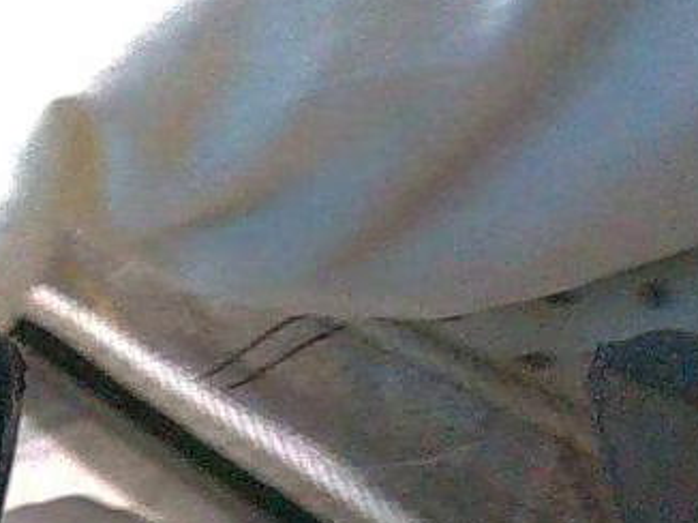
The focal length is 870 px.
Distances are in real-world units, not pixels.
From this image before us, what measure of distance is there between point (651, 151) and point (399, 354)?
115 mm

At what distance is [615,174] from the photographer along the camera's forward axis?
0.13 meters

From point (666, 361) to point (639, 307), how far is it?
116 mm

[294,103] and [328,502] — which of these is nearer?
[294,103]

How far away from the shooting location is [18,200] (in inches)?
4.38

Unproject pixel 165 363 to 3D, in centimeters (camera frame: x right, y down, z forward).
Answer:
(-7.0, 3.9, 32.8)

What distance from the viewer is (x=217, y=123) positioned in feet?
0.35

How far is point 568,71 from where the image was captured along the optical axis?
114mm

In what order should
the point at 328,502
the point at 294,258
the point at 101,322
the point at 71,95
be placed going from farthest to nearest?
the point at 101,322, the point at 328,502, the point at 294,258, the point at 71,95

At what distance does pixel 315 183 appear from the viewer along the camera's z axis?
0.12 meters

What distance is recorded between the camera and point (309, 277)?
133 millimetres

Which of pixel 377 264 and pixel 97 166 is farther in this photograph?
pixel 377 264

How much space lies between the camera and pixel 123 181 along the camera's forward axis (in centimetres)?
11.2

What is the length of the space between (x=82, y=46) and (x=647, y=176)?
7.9 cm

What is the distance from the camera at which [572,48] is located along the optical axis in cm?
11.3

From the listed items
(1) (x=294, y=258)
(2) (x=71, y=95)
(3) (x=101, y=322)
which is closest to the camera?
(2) (x=71, y=95)

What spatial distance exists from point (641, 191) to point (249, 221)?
0.06 meters

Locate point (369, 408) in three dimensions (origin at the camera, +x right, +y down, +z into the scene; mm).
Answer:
(6, 42, 246)

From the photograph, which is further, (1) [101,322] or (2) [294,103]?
(1) [101,322]

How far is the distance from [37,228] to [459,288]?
67mm

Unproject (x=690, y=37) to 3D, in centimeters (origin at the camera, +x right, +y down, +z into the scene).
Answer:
(4.2, -2.7, 11.5)

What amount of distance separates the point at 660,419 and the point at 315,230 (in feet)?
0.17

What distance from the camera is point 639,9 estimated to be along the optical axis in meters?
0.11
